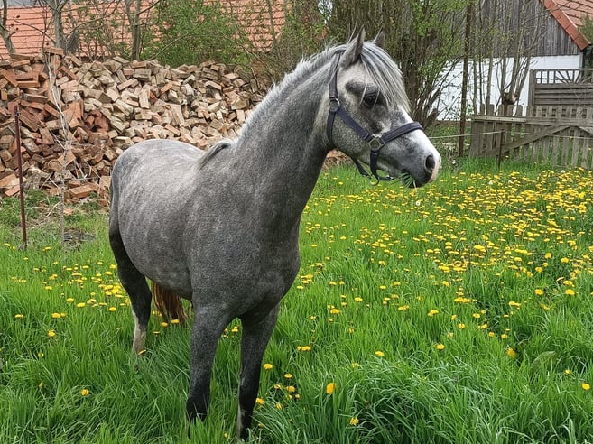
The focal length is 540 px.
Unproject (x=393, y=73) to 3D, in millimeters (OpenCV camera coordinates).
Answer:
(382, -588, 2117)

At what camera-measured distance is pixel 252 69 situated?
1224 centimetres

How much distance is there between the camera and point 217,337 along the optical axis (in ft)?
8.17

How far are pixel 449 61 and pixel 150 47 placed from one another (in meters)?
6.85

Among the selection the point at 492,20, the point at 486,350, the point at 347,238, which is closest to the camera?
the point at 486,350

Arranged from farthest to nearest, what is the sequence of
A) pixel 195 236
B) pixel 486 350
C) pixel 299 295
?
pixel 299 295 > pixel 486 350 > pixel 195 236

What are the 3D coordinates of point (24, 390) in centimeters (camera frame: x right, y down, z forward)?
(-146, 91, 288)

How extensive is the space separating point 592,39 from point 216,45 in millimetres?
12295

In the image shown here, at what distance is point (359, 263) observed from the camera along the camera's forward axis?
4724 mm

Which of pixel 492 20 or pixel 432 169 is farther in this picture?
pixel 492 20

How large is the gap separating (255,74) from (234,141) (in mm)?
10215

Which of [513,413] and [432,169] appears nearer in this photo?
[432,169]

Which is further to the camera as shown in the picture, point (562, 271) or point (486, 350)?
point (562, 271)

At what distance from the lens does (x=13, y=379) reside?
300 centimetres

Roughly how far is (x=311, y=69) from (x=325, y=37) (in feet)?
30.4

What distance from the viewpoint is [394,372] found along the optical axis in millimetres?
2741

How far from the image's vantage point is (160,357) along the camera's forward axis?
10.9ft

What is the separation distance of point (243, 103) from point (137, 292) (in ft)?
28.3

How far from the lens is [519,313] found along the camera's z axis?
12.2ft

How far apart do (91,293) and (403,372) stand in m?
2.54

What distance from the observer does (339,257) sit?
496 cm

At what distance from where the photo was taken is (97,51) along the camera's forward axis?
39.6ft

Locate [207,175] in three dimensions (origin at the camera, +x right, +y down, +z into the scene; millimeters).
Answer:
(-437, -228, 2608)
